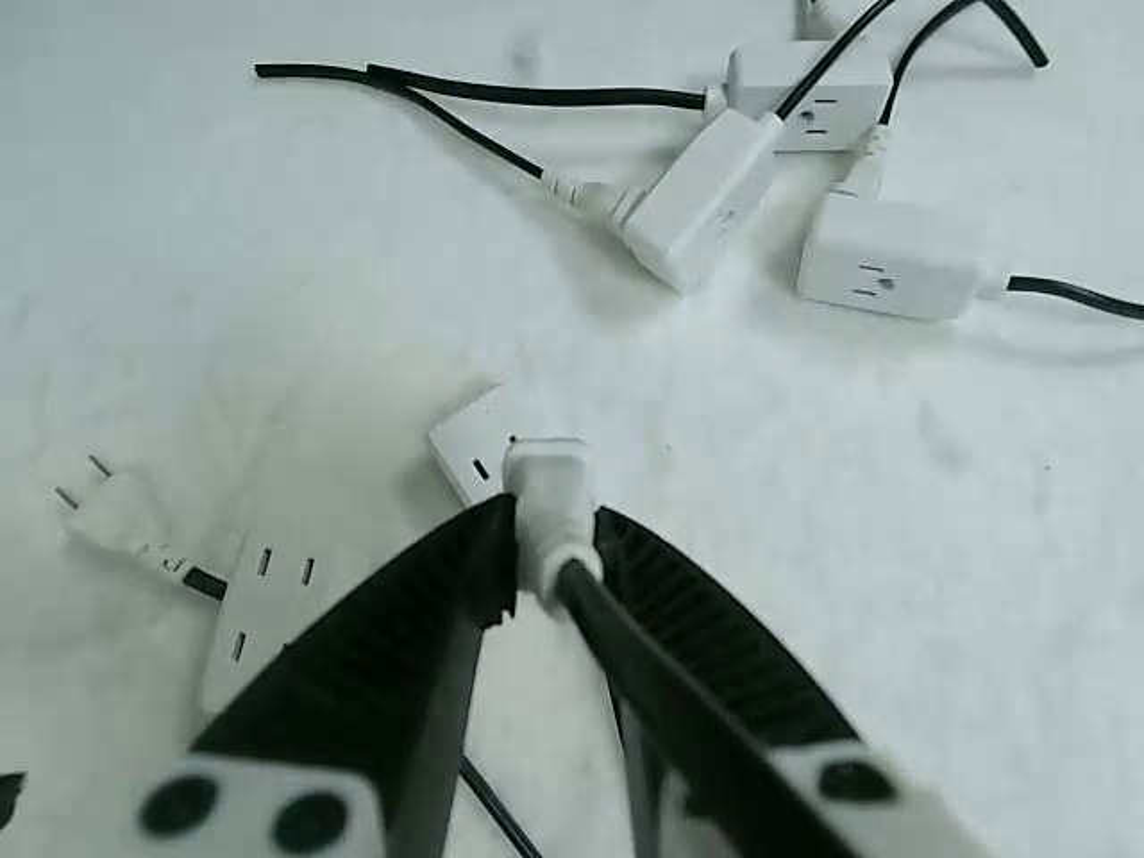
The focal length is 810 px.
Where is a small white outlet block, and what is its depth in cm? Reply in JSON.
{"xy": [469, 449], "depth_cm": 22.4}
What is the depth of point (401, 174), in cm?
28.8
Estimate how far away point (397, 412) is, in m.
0.254
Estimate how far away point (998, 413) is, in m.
0.238
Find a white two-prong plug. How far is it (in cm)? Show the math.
Pixel: (546, 499)
Opposite edges: (518, 526), (594, 518)
Size in the image = sqrt((594 - 518)^2 + (526 - 518)^2) = 76 px
Actual size: about 1.2 cm
Depth = focal length * actual size / size in the image = 810 * 1.2 / 76 = 12.8 cm
